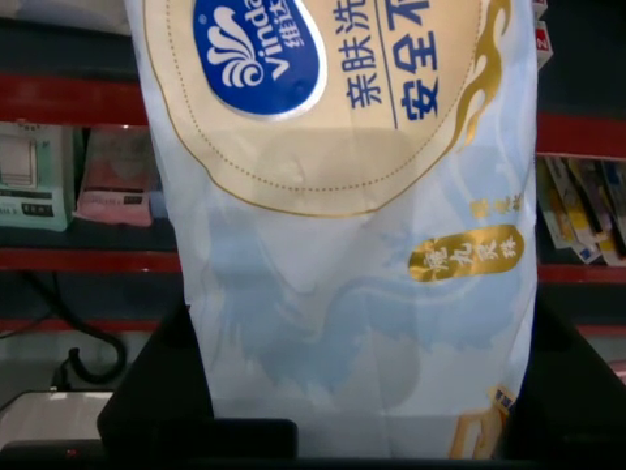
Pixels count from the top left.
- the spot at pixel 58,140 vs the spot at pixel 624,191 nearer camera: The spot at pixel 58,140.
- farther one between the spot at pixel 31,183 and the spot at pixel 549,142: The spot at pixel 31,183.
- depth to the spot at pixel 33,385: 40.2in.
- the spot at pixel 31,183 to the spot at pixel 33,385 straight line: 24.3in.
- distance camera to the spot at pixel 94,380: 40.3in.
